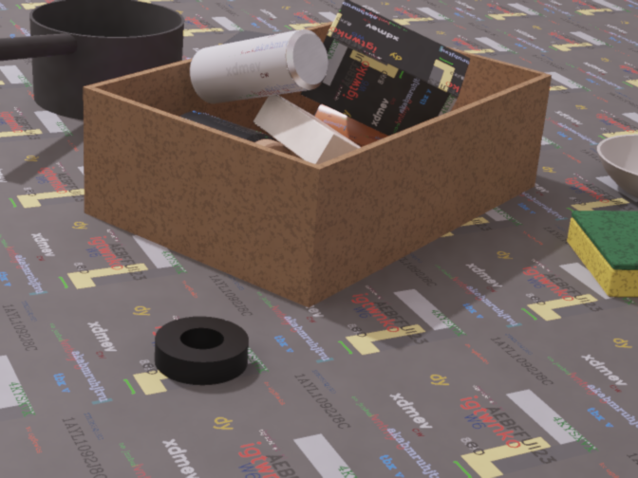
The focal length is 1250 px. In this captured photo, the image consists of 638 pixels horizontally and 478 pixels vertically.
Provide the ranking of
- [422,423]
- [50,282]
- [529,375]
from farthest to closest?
[50,282] > [529,375] > [422,423]

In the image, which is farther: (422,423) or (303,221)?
(303,221)

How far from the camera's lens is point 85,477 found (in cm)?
78.3

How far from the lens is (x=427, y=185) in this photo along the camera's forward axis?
3.627 feet

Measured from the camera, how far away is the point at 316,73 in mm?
1110

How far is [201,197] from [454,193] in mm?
245

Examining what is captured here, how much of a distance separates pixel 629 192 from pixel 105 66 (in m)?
0.566

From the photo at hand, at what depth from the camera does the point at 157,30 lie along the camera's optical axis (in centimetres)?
148.0

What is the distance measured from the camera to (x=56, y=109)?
1380 millimetres

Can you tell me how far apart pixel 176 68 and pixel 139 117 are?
0.126 metres

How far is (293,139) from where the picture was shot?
3.615 ft

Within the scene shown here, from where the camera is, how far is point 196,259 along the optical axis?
42.29 inches

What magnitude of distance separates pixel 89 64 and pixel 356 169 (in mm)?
457

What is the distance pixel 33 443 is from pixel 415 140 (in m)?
0.424

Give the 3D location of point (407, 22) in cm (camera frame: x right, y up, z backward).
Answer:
(13.2, 32.3, -186.3)

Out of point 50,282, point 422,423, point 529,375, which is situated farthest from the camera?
point 50,282

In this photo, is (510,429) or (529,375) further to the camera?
(529,375)

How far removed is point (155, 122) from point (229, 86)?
114 millimetres

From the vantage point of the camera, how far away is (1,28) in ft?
5.478

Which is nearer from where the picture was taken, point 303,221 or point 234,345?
point 234,345

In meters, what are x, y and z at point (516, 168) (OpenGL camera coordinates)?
(0.197, 0.070, -1.242)

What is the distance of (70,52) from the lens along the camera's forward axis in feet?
4.373

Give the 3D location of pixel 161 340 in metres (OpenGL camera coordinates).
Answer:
(-0.113, -0.073, -0.907)
